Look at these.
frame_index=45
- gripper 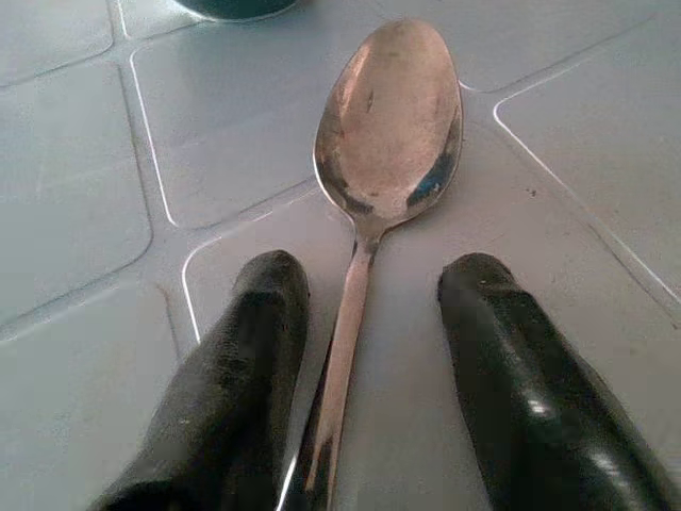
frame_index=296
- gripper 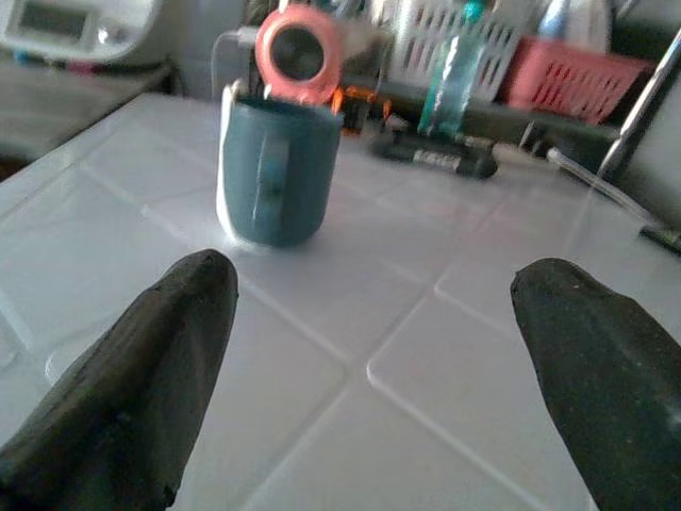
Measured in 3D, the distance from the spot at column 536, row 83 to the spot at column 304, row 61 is 42.5 centimeters.
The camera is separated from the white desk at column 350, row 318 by 25.1 centimeters.
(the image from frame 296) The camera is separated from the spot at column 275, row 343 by 21.9 centimeters.
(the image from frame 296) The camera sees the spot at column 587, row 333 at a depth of 7.3 centimeters.
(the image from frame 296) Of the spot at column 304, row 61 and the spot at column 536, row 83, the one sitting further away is the spot at column 536, row 83.
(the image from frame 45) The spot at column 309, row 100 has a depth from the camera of 14.3 centimeters.
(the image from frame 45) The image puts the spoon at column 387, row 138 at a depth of 12.6 centimeters.
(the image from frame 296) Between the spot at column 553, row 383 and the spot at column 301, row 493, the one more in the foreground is the spot at column 553, row 383.
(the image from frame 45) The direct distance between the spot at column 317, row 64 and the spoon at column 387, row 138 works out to 5.1 centimeters.
